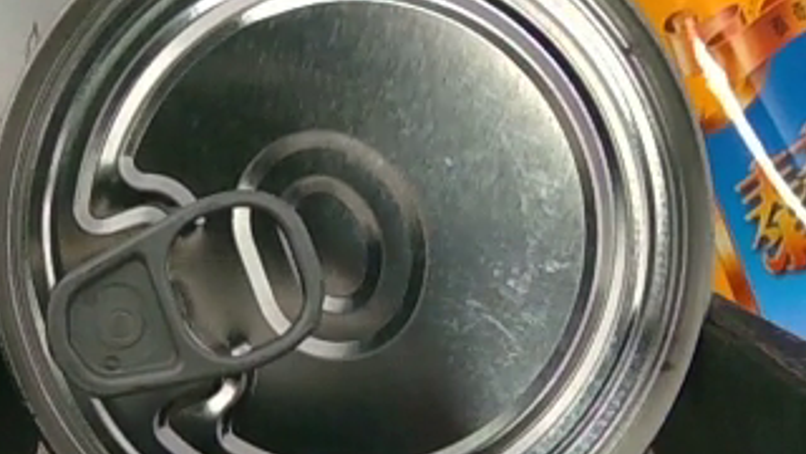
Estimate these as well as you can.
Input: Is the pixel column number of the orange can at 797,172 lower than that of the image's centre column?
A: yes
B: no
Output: B
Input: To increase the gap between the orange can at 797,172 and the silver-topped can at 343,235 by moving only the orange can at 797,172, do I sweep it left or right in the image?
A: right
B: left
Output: A
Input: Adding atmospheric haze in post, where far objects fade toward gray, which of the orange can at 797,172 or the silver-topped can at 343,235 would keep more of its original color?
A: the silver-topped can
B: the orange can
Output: A
